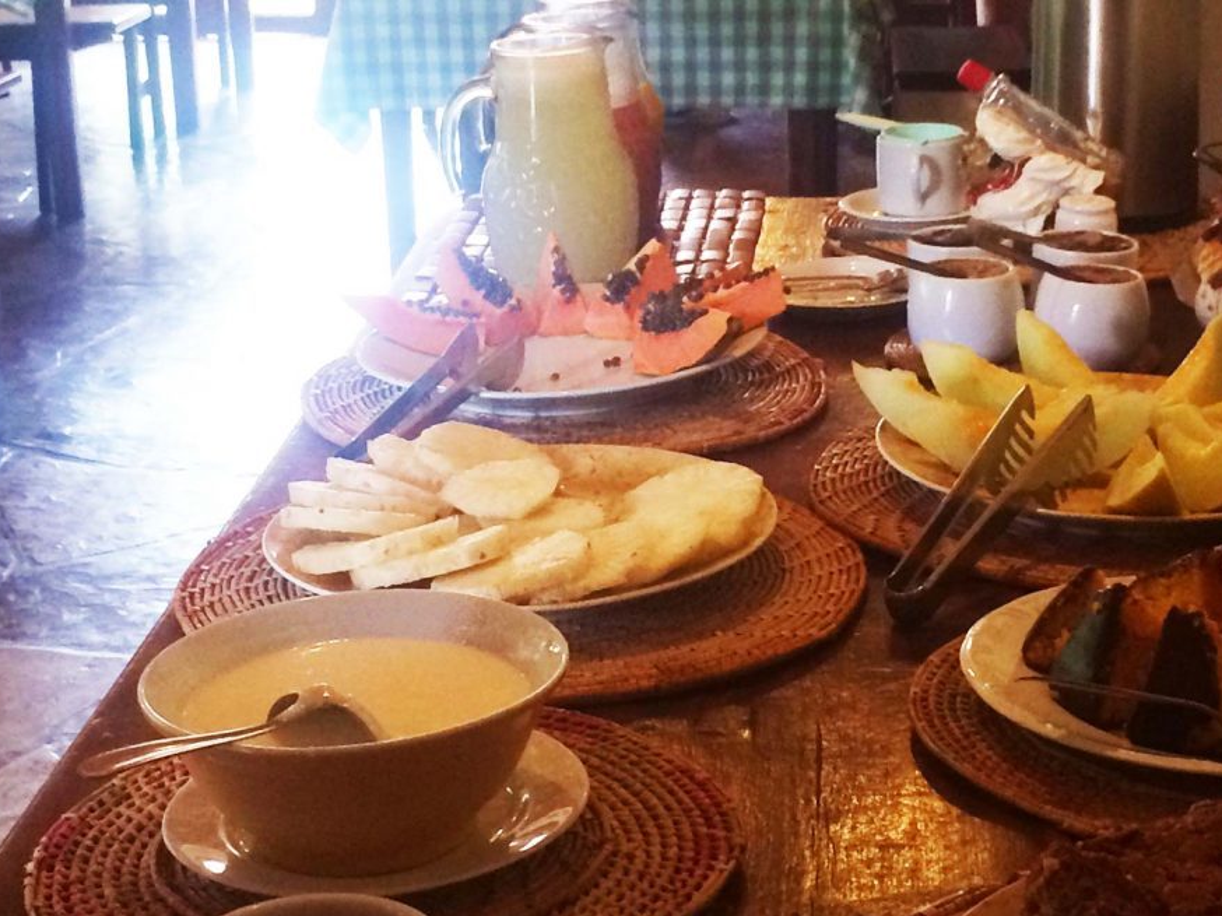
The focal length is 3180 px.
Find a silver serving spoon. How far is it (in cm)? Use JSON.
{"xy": [281, 719], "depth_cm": 151.6}
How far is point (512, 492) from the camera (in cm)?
190.9
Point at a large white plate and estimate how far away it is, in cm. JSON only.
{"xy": [1046, 715], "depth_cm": 164.7}
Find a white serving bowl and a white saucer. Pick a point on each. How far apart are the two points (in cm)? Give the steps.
White serving bowl: pixel (378, 775), depth ≈ 148.9 cm
White saucer: pixel (476, 856), depth ≈ 155.4 cm
Difference in the image plane ≈ 5.8 cm
Depth difference = 155.4 − 148.9 = 6.5 cm
Straight-line distance = √(difference in the image plane² + depth difference²) = √(5.8² + 6.5²) = 8.7 cm
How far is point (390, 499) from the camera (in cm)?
192.4
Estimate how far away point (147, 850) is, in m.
1.582
